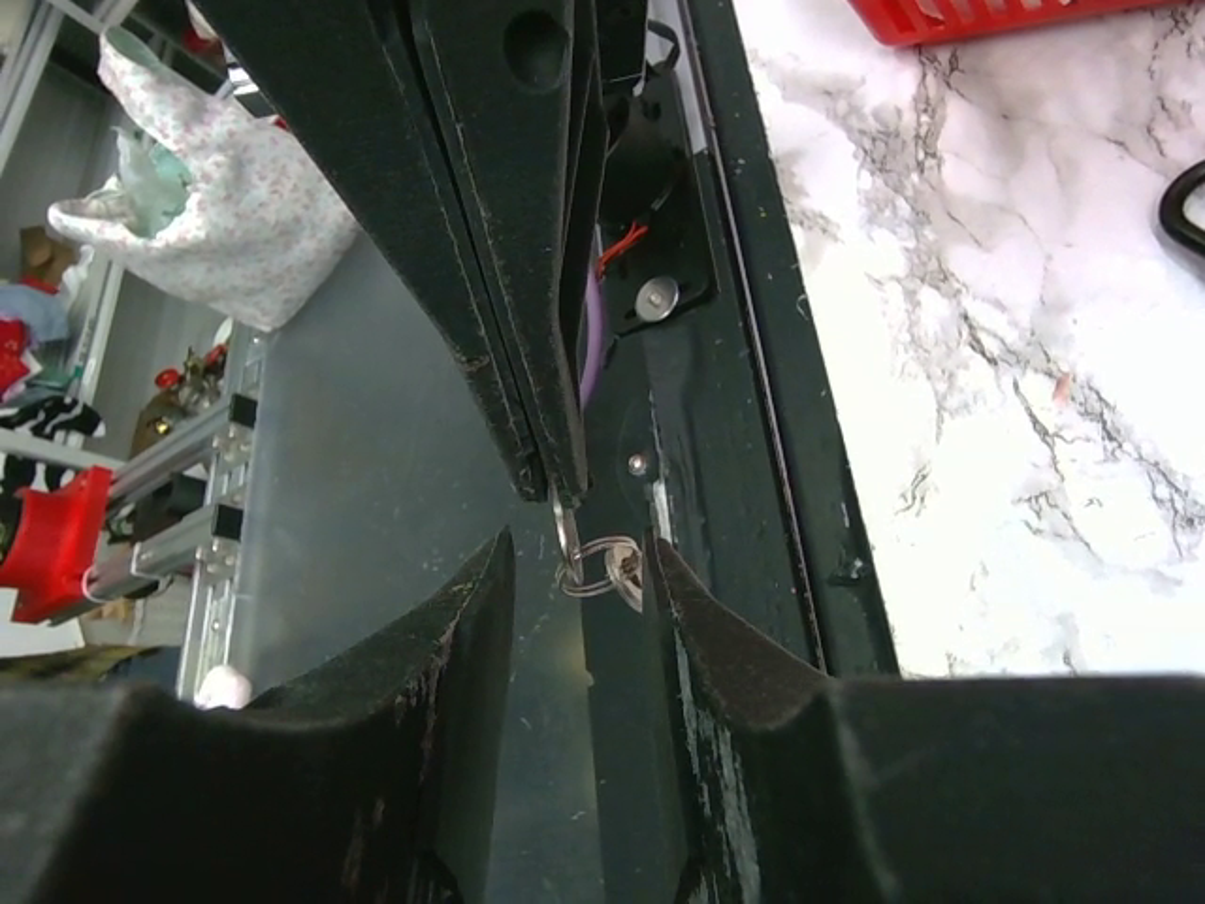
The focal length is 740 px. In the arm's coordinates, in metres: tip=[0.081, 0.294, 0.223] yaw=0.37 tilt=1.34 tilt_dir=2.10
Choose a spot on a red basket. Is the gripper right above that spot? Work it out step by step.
Red basket: pixel (914, 29)
Spot straight below the gripper: (891, 669)
Gap right in the picture ≈ 0.072 m
Gap up in the picture ≈ 0.305 m
Picture right, in the arm's axes = (cos(yaw), sin(yaw)) = (cos(0.37), sin(0.37)) = (0.932, 0.362)
Picture up, in the arm's axes = (-sin(yaw), cos(yaw)) = (-0.362, 0.932)
Move = gap right × picture right + gap up × picture up = 0.072 × (0.932, 0.362) + 0.305 × (-0.362, 0.932) = (-0.043, 0.310) m
Goal = tip + move = (0.081, 0.294) + (-0.043, 0.310) = (0.038, 0.604) m
Distance to move = √((-0.043)² + 0.310²) = 0.313 m
Lined up (within 0.02 m)? 0.313 ≥ 0.02, so no
